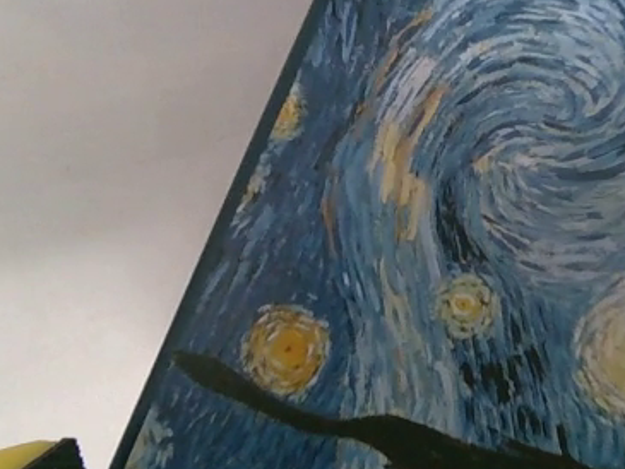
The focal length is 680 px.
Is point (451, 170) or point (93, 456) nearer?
point (451, 170)

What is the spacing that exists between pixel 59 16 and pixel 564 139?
0.143 m

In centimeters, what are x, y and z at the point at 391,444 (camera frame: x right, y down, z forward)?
(1.2, 3.1, 10.1)

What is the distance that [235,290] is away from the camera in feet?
0.340

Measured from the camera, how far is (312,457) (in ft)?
0.333

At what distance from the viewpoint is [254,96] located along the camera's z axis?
0.592 ft

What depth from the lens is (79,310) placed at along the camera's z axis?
0.182m

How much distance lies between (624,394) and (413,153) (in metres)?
0.049

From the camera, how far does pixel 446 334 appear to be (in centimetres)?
10.1

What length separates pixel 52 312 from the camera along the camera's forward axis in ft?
0.600

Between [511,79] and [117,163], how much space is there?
0.381 ft

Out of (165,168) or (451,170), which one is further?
(165,168)

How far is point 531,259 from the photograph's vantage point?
100mm

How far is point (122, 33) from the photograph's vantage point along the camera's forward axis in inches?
7.27

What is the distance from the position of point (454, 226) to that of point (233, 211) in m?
0.034

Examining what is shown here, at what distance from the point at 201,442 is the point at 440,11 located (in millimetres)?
74

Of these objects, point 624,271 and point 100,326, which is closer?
point 624,271

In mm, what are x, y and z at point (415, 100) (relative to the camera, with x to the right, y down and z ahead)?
(16, -21, 102)

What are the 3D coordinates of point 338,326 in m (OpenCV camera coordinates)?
(0.004, 0.014, 0.102)

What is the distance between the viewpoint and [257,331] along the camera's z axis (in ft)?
0.337

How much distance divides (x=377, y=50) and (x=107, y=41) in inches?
4.18
